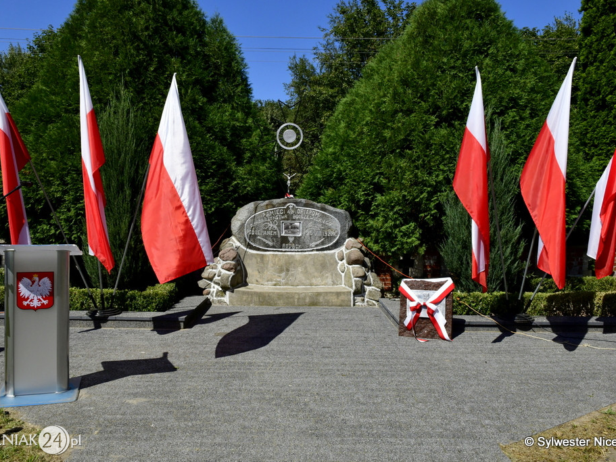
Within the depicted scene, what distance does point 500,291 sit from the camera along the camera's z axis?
795cm

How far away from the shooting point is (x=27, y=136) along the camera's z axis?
9331mm

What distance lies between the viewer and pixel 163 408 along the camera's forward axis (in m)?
4.15

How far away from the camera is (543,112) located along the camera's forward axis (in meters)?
9.19

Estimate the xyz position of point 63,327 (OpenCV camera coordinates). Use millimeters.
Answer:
(-2224, 882, 4478)

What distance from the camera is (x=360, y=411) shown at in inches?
163

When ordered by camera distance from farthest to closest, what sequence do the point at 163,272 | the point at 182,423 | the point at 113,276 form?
1. the point at 113,276
2. the point at 163,272
3. the point at 182,423

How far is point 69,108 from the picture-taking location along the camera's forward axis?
31.2ft

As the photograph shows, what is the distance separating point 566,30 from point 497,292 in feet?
67.0

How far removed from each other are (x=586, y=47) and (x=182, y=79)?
9.93 m

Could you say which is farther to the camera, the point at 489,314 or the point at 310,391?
the point at 489,314

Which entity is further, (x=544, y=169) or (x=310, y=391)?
(x=544, y=169)

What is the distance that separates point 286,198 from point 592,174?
6.28m

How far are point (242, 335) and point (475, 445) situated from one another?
12.7 ft

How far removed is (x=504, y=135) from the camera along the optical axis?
874cm

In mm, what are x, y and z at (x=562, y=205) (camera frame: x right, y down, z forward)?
(3154, -318, 6018)

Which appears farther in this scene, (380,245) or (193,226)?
(380,245)

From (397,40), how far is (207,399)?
27.8 feet

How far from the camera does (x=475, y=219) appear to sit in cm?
625

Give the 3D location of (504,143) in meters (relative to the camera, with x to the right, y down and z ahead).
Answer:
(3.36, -1.51, 8.35)

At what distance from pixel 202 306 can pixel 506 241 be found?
5.24 m

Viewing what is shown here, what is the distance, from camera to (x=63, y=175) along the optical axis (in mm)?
9089

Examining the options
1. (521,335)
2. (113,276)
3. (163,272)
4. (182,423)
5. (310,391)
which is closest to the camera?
(182,423)
